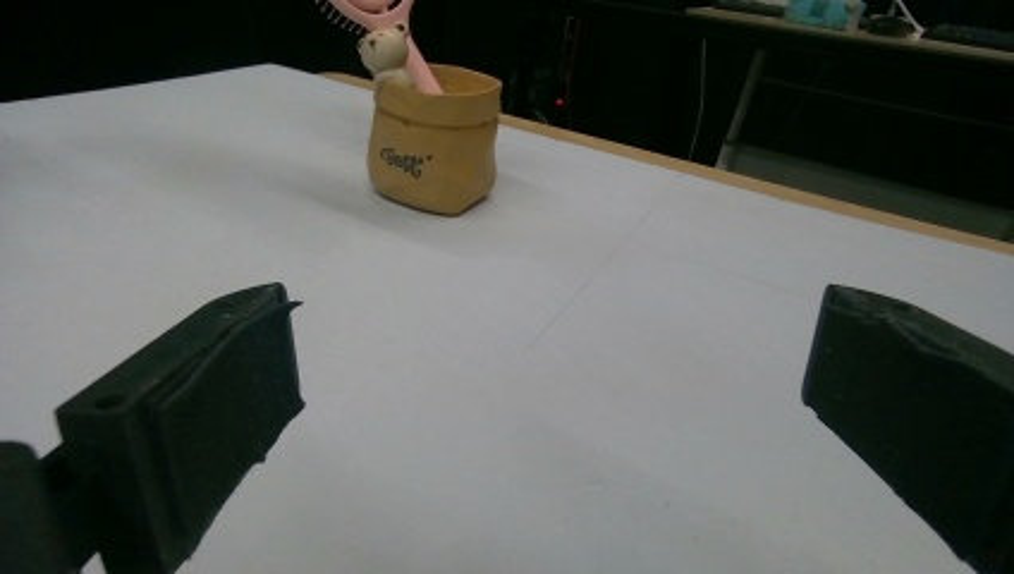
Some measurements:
What's the small tan pouch-shaped holder's width? A rough figure will do.
3 in

Depth estimate for the little white bear, please. A rough figure will do.
12 in

How far away from the viewer does the small tan pouch-shaped holder sit? A rough figure will do.
12 in

